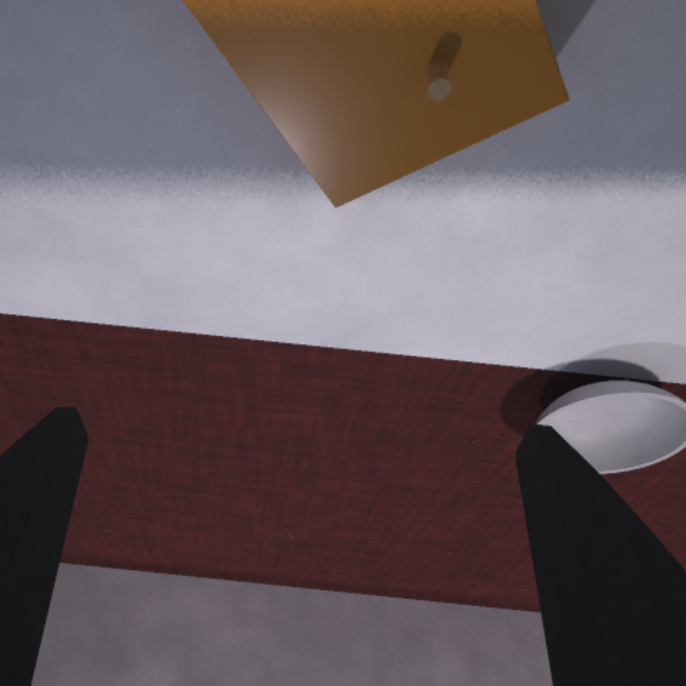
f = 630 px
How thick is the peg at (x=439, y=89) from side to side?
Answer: About 0.7 centimeters
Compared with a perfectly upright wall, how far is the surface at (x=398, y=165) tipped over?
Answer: About 90 degrees
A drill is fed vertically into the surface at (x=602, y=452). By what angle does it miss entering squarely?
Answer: About 51 degrees
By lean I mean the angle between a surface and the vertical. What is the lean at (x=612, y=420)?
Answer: About 89 degrees
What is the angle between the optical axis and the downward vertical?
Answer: About 51 degrees
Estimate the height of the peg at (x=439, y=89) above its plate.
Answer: About 1.0 centimeters
